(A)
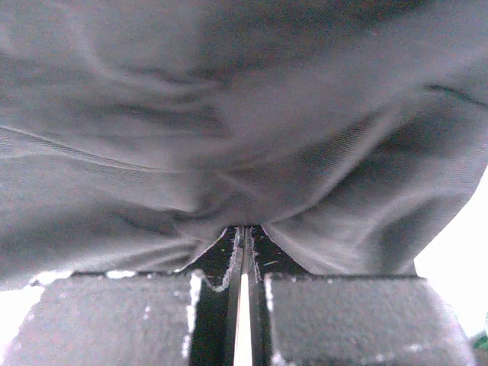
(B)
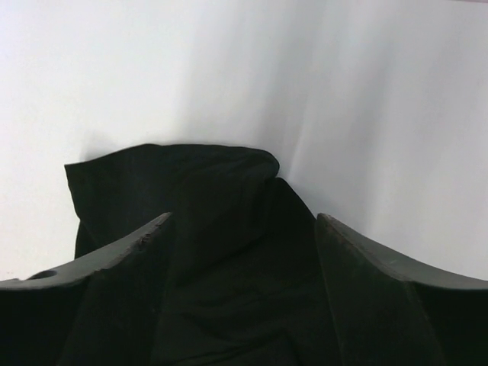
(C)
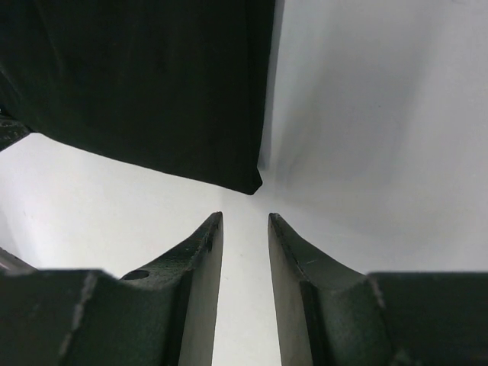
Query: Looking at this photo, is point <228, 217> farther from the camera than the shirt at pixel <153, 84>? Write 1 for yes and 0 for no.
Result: 1
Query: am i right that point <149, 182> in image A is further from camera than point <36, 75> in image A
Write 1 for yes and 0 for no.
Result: 1
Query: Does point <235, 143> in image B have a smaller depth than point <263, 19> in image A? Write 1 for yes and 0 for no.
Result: 0
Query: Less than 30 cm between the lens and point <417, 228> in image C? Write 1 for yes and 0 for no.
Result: 1
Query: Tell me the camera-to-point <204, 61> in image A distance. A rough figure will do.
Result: 10 cm
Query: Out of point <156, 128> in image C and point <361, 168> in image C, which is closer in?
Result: point <361, 168> in image C
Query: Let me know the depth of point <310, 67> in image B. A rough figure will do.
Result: 21 cm
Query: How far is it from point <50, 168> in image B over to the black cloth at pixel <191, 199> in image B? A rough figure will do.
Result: 15 cm
